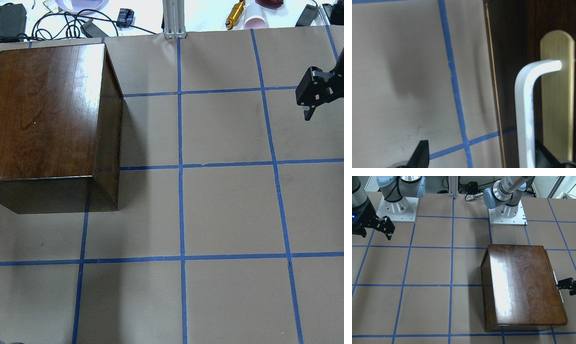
1. What's the tool-frame vertical offset between the gripper's line and the pale bent handle at (525, 115)? Answer in centimetres.
Jog 3.6 cm up.
2. In this image, how far are the gripper's fingertips from the brass plate at (557, 88)? Answer in centimetres.
Roughly 8.8 cm.
3. If the gripper were to line up with the pale bent handle at (525, 115), would it shift left or right?
Right, that's it.
